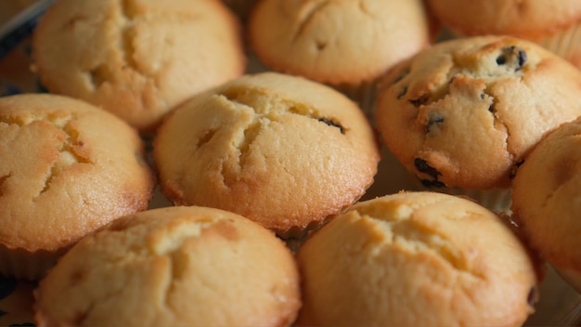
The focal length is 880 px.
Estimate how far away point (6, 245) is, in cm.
25.2
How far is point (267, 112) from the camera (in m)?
0.279
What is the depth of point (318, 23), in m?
0.317
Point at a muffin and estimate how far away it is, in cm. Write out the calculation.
Location: (267, 152)
Edges: (154, 149), (379, 154)
Span in pixels = √((379 - 154)² + (154 - 149)²) = 225 px
True span ≈ 7.0 cm
Distance from the camera = focal length × true span / span in pixels = 880 × 7.0 / 225 = 27.4 cm
